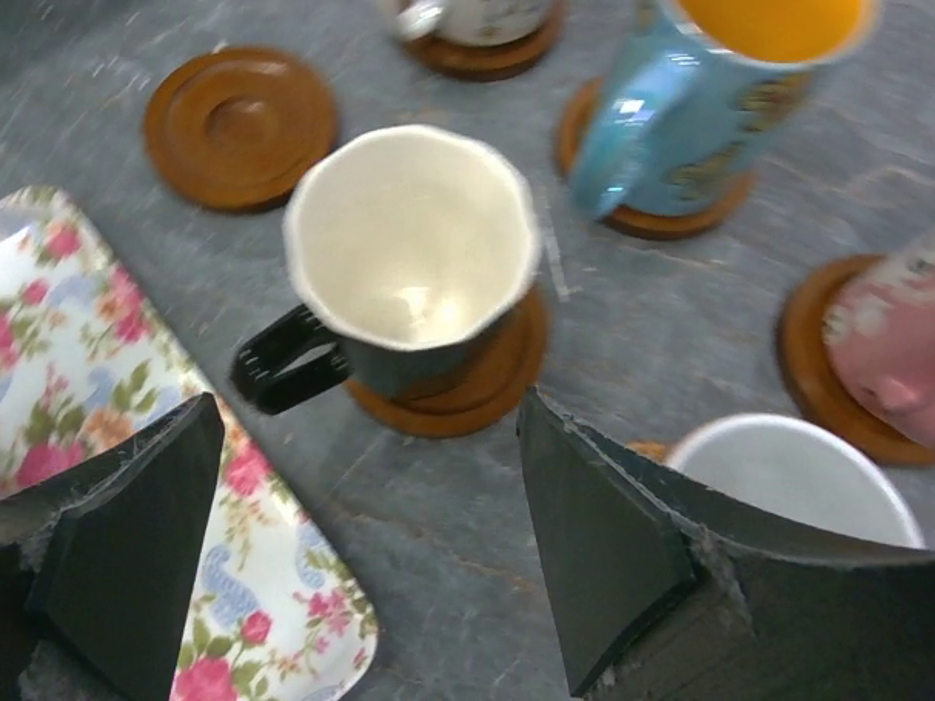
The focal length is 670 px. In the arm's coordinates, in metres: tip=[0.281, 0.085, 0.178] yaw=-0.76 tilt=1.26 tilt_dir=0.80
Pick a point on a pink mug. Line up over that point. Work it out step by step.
Pink mug: at (929, 319)
Where the gripper would land: (363, 504)
Error right in the picture ≈ 0.222 m
Error up in the picture ≈ 0.060 m
Picture right, in the arm's axes = (cos(yaw), sin(yaw)) = (cos(-0.76), sin(-0.76)) = (0.725, -0.689)
Picture up, in the arm's axes = (-sin(yaw), cos(yaw)) = (0.689, 0.725)
Move = error right × picture right + error up × picture up = 0.222 × (0.725, -0.689) + 0.060 × (0.689, 0.725) = (0.202, -0.109) m
Target = tip + move = (0.281, 0.085) + (0.202, -0.109) = (0.483, -0.024) m
Distance to move = √(0.202² + (-0.109)²) = 0.230 m
Lined up already (within 0.02 m)? 0.230 ≥ 0.02, so no
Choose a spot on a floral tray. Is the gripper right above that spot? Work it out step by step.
Floral tray: at (22, 345)
Where the gripper would land: (363, 504)
Error right in the picture ≈ -0.173 m
Error up in the picture ≈ 0.077 m
Picture right, in the arm's axes = (cos(yaw), sin(yaw)) = (cos(-0.76), sin(-0.76)) = (0.725, -0.689)
Picture up, in the arm's axes = (-sin(yaw), cos(yaw)) = (0.689, 0.725)
Move = error right × picture right + error up × picture up = -0.173 × (0.725, -0.689) + 0.077 × (0.689, 0.725) = (-0.072, 0.175) m
Target = tip + move = (0.281, 0.085) + (-0.072, 0.175) = (0.209, 0.260) m
Distance to move = √((-0.072)² + 0.175²) = 0.189 m
Lined up (within 0.02 m)? 0.189 ≥ 0.02, so no
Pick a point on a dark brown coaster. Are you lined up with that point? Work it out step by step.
Dark brown coaster: at (630, 222)
Where the gripper would land: (363, 504)
Error right in the picture ≈ 0.139 m
Error up in the picture ≈ 0.142 m
Picture right, in the arm's axes = (cos(yaw), sin(yaw)) = (cos(-0.76), sin(-0.76)) = (0.725, -0.689)
Picture up, in the arm's axes = (-sin(yaw), cos(yaw)) = (0.689, 0.725)
Move = error right × picture right + error up × picture up = 0.139 × (0.725, -0.689) + 0.142 × (0.689, 0.725) = (0.199, 0.007) m
Target = tip + move = (0.281, 0.085) + (0.199, 0.007) = (0.480, 0.092) m
Distance to move = √(0.199² + 0.007²) = 0.199 m
Lined up (within 0.02 m)? 0.199 ≥ 0.02, so no
